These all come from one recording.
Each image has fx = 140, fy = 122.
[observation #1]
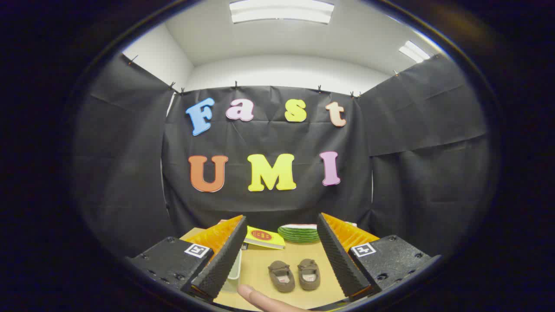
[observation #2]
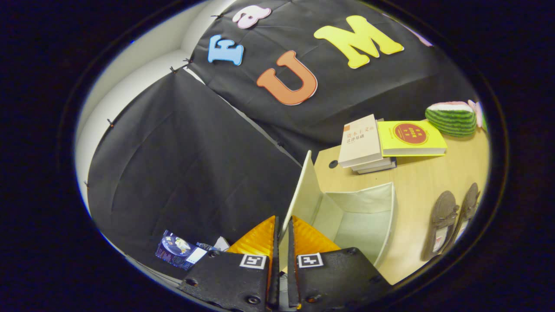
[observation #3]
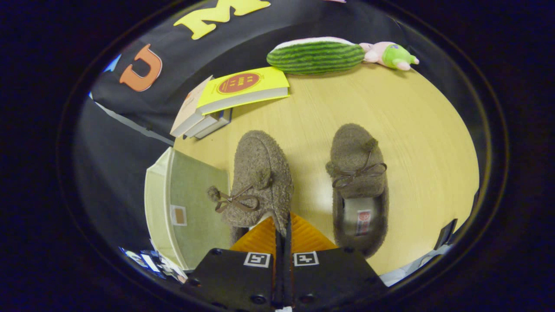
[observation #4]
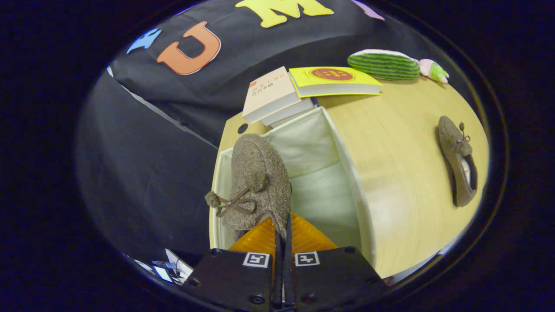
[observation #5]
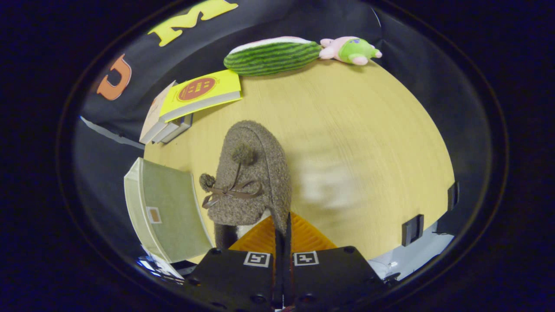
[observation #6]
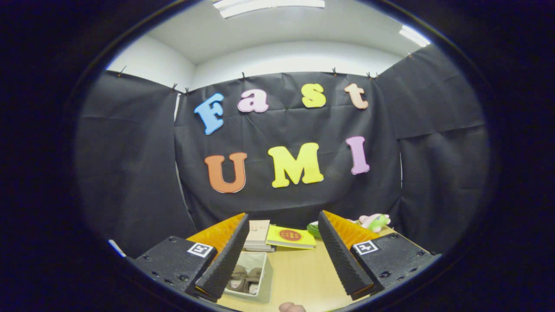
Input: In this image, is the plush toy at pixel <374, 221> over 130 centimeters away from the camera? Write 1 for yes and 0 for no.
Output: 0
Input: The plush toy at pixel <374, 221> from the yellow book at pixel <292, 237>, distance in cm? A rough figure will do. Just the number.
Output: 47
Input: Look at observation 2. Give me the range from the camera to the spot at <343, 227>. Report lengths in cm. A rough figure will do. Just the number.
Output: 39
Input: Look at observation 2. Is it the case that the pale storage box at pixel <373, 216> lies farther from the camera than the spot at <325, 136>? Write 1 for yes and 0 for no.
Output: 0
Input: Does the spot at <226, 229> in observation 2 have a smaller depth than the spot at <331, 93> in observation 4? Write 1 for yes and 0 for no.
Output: 0
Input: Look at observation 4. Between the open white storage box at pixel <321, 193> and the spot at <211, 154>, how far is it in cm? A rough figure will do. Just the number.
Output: 78
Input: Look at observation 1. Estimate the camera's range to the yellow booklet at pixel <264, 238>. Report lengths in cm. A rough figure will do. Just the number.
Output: 71
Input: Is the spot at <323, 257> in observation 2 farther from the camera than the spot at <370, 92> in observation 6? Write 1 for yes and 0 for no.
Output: 0
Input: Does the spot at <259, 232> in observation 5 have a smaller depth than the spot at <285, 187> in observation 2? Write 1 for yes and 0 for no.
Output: 1
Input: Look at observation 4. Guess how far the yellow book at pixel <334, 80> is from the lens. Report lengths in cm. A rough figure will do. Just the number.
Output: 31
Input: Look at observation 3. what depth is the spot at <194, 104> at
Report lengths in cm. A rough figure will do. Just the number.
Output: 37
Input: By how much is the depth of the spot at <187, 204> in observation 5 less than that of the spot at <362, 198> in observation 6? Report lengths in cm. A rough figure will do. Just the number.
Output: 66
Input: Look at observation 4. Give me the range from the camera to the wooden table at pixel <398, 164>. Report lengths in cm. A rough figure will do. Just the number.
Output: 23
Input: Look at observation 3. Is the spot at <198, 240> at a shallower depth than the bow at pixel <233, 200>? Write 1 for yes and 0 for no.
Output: 0
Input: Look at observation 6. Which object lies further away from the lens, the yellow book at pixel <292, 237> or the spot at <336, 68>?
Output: spot at <336, 68>
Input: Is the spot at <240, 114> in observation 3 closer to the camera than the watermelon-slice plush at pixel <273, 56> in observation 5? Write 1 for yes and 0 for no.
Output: 0
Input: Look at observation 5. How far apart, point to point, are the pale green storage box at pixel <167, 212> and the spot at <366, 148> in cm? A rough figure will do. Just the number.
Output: 46
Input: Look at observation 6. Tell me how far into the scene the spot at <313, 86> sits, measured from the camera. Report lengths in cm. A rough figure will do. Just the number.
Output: 106
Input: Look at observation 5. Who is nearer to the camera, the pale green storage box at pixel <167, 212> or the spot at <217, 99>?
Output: pale green storage box at pixel <167, 212>
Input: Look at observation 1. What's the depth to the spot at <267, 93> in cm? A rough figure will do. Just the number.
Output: 124
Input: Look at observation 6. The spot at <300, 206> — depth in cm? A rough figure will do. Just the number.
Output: 95
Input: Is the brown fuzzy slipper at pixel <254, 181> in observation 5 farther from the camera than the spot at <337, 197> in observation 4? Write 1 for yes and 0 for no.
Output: 0
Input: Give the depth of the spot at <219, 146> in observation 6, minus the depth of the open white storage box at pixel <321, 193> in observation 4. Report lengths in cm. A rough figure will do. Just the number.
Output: 74
